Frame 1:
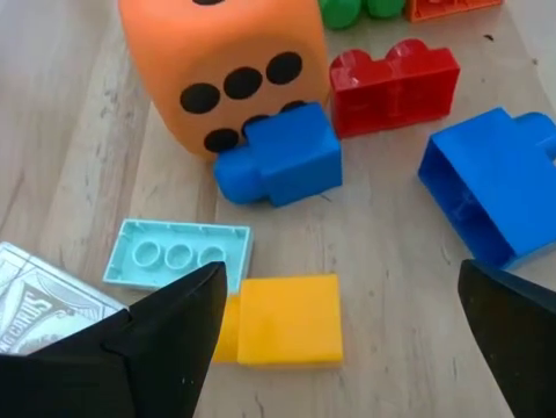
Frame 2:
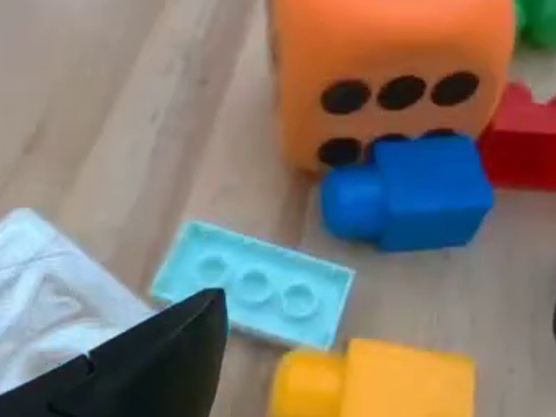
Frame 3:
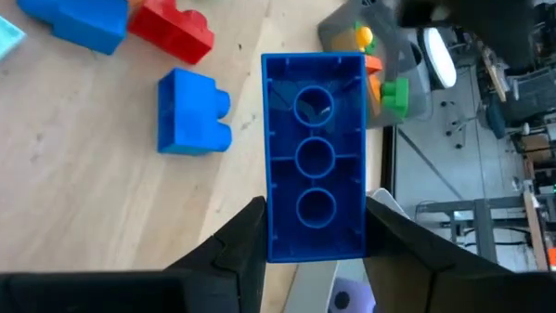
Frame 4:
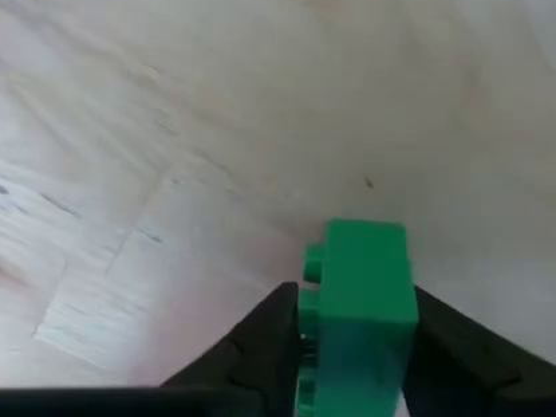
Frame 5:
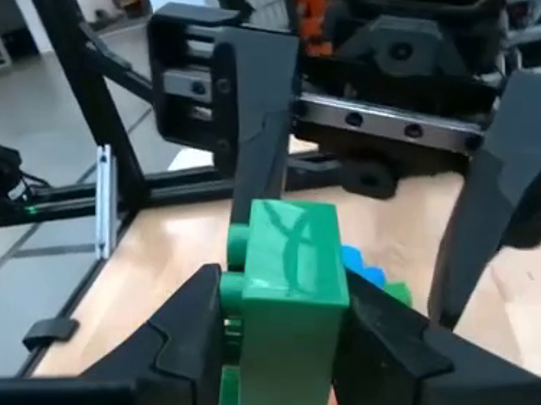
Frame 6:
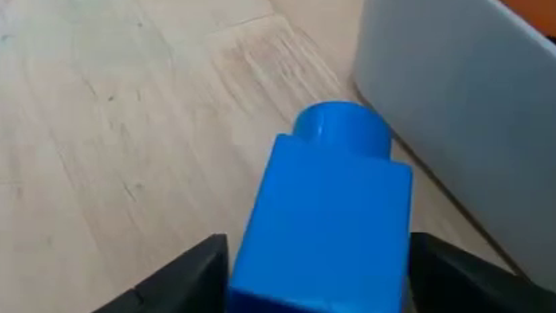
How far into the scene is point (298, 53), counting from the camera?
It's about 16.2 centimeters away.
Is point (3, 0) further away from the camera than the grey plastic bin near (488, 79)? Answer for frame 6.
Yep
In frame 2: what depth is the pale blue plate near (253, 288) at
18.6 centimeters.
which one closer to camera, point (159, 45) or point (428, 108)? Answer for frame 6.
Point (428, 108) is in front.
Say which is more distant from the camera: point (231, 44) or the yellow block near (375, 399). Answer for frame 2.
It would be point (231, 44).
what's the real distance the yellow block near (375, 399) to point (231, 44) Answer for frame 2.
Looks like 18.9 centimeters.
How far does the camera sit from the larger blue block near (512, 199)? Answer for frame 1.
Looks like 14.3 centimeters.
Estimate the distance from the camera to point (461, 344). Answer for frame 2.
Point (461, 344) sits about 18.4 centimeters away.
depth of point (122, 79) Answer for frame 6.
14.5 centimeters or so.
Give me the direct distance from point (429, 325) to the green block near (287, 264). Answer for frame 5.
Around 2.7 centimeters.
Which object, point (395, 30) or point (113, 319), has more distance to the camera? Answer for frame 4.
Point (113, 319) is the more distant one.
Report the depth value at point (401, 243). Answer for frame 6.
8.6 centimeters or so.
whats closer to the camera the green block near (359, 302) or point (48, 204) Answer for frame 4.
the green block near (359, 302)
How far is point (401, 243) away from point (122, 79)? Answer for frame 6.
10.5 centimeters
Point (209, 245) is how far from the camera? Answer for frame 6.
Its depth is about 9.6 centimeters.
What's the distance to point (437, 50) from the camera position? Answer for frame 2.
Around 16.1 centimeters.
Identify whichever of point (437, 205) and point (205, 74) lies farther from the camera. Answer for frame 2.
Point (205, 74), by depth.
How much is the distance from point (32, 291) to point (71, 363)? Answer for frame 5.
approx 179.6 centimeters
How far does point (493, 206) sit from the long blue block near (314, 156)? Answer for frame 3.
Just about 269.9 centimeters.
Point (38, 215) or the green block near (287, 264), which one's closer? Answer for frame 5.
The green block near (287, 264), by the look of it.
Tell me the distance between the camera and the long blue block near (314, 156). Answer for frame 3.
Approximately 9.8 centimeters.
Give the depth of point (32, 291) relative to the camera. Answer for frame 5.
That's 198.3 centimeters.
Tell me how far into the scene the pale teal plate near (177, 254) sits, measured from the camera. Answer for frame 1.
Looks like 17.7 centimeters.
